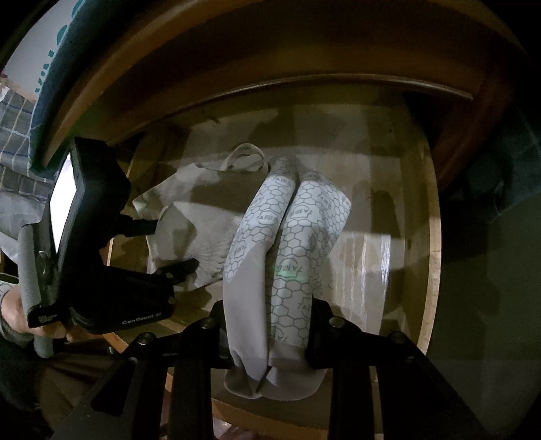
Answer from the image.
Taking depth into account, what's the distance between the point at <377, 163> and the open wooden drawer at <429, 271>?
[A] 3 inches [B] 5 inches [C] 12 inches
B
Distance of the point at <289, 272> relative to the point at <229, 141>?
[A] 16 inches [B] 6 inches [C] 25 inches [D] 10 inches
D
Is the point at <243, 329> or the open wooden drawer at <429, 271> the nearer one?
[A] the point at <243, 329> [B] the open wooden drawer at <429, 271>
A
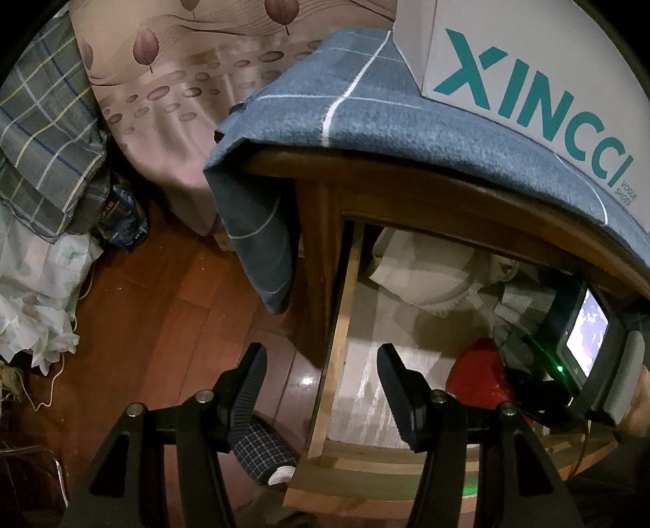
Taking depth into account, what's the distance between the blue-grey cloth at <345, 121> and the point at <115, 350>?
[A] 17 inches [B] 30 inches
B
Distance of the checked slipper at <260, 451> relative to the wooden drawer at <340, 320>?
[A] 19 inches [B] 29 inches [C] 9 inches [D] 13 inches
D
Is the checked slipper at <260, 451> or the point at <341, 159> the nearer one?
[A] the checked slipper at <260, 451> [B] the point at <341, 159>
B
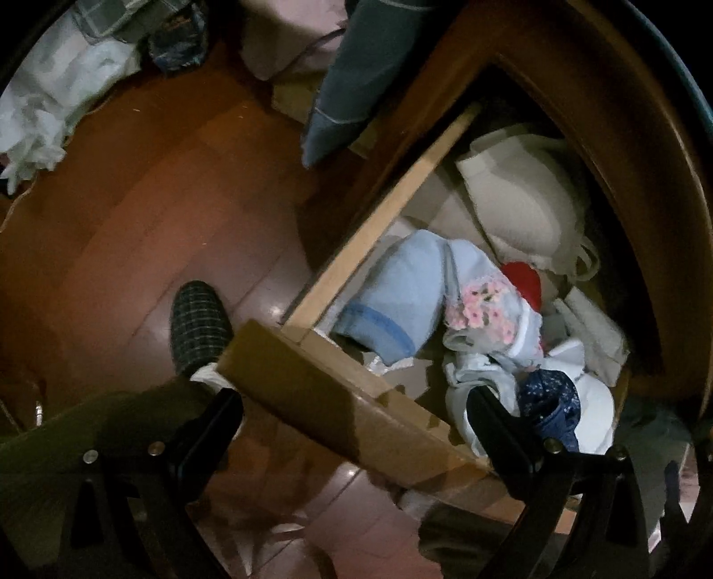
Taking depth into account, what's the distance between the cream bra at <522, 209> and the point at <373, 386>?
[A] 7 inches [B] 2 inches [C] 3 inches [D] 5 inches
A
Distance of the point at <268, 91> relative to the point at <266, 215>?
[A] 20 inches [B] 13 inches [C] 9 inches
B
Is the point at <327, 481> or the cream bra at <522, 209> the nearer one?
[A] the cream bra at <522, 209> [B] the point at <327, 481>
A
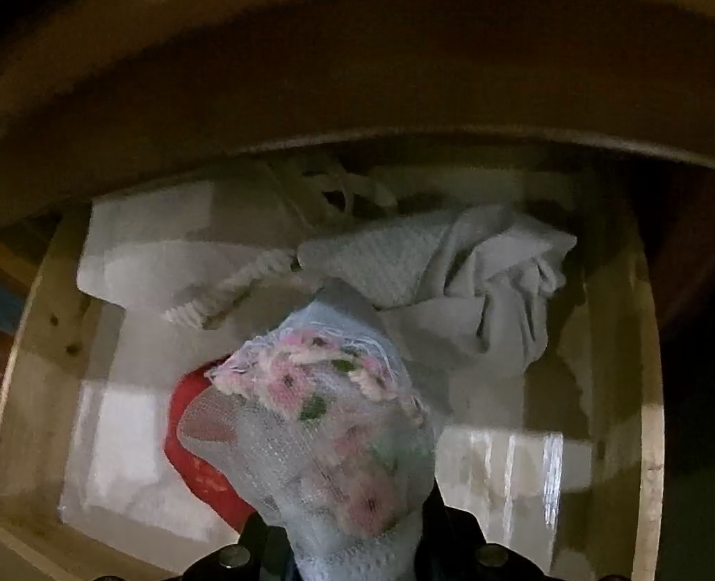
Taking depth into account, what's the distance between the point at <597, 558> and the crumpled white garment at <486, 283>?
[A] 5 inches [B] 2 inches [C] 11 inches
A
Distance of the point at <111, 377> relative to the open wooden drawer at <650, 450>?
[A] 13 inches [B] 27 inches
A
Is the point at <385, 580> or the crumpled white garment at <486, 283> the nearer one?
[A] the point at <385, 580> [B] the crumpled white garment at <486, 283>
A
